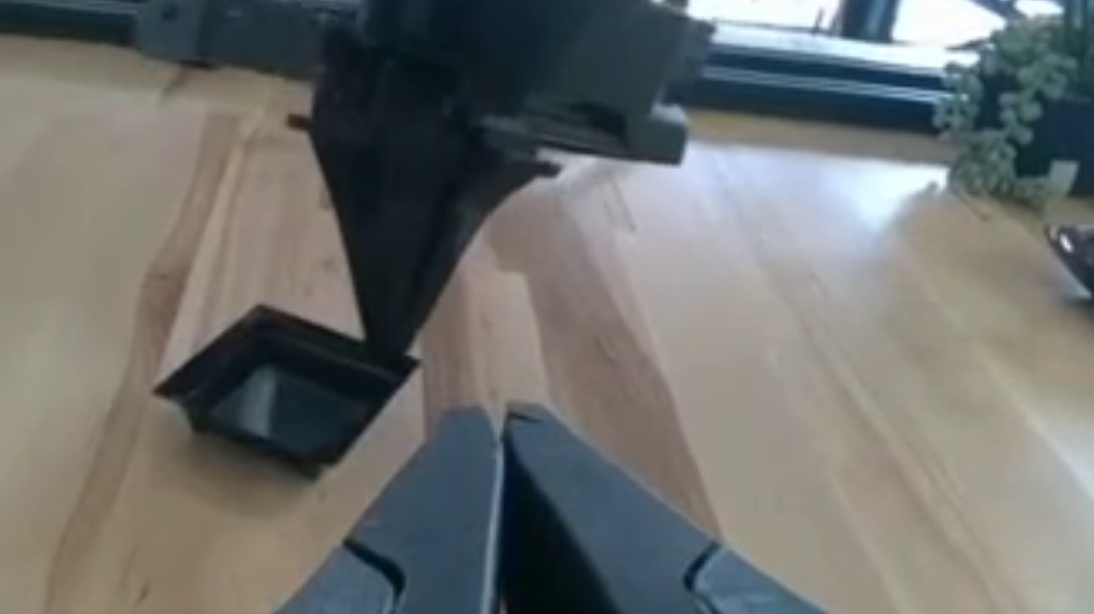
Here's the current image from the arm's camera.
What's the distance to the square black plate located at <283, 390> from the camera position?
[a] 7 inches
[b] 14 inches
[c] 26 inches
[b] 14 inches
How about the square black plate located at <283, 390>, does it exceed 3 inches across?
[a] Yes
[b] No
[b] No
